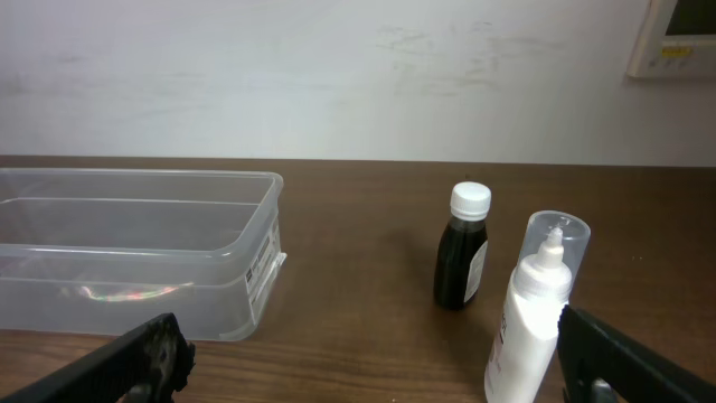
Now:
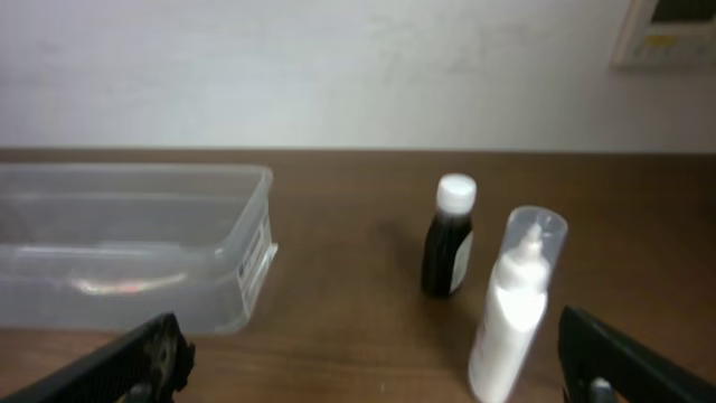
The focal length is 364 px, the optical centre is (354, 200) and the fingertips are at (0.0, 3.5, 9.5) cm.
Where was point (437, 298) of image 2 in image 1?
[450, 309]
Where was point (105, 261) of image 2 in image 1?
[110, 262]
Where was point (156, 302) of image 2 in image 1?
[160, 307]
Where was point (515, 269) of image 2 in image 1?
[535, 275]
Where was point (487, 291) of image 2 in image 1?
[505, 299]
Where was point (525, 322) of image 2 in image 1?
[546, 331]
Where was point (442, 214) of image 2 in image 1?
[456, 221]
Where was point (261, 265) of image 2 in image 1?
[269, 272]
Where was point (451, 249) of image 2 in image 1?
[465, 258]
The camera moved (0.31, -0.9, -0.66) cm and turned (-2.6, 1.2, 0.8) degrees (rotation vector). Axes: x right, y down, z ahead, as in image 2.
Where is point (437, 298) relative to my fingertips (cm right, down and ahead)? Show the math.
Same point in image 1: (450, 309)
Lens distortion: small
Corrected for the turn = (450, 309) rotated by (2.6, -1.2, -0.8) degrees = (442, 289)
Disparity in y = 289 − 298 = -9 px, too small to triangulate
Estimated depth ≈ 33.8 cm
Right of the camera = (x − centre x) × depth / focal length = (437 − 354) × 33.8 / 364 = 7.7 cm
Down from the camera = (y − centre y) × depth / focal length = (298 − 200) × 33.8 / 364 = 9.1 cm
Offset = (right, down, depth) − fingertips = (7.7, 9.1, 33.8) − (0.0, 3.5, 9.5) = (7.7, 5.6, 24.3) cm
Would closing now pinch that exact spot? no
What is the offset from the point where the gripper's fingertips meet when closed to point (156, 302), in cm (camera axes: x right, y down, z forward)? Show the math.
Same point in image 1: (160, 307)
Lens distortion: small
Corrected for the turn = (160, 307) rotated by (2.6, -1.2, -0.8) degrees = (154, 293)
Disparity in y = 293 − 302 = -9 px, too small to triangulate
Estimated depth ≈ 29.2 cm
Right of the camera ≈ -16.1 cm
Down from the camera ≈ 8.3 cm
Offset = (right, down, depth) − fingertips = (-16.1, 8.3, 29.2) − (0.0, 3.5, 9.5) = (-16.1, 4.8, 19.7) cm
Would closing now pinch that exact spot? no
